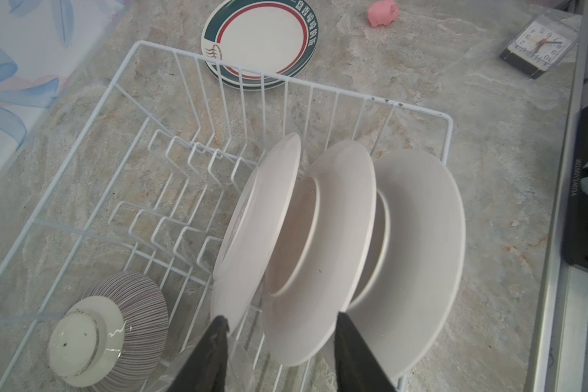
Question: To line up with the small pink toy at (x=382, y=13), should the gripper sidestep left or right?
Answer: right

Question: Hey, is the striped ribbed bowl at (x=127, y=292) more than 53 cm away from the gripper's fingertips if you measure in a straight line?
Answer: no

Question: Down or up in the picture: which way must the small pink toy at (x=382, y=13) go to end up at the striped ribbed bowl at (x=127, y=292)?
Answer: down

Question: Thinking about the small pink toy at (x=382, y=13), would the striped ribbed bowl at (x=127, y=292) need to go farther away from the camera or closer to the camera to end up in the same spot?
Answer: farther

